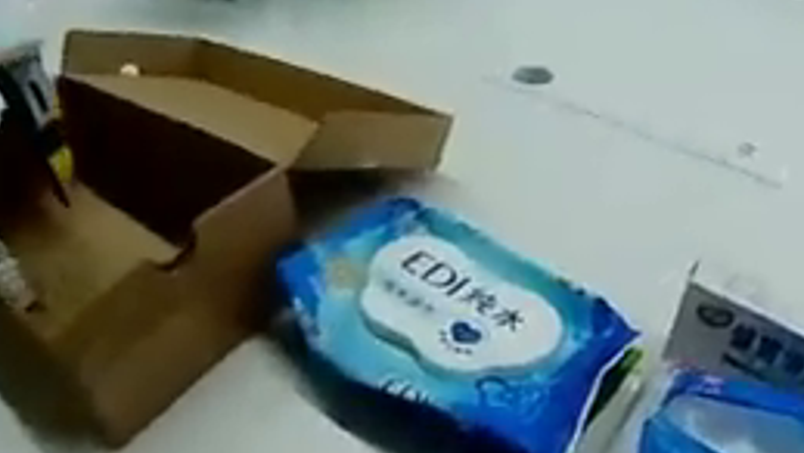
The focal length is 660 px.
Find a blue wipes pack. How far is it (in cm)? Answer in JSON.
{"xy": [470, 361], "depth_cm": 30.7}
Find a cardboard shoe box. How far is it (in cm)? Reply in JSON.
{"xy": [147, 268], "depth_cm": 29.2}
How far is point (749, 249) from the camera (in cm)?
41.4
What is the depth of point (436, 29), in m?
0.690
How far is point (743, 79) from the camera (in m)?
0.603
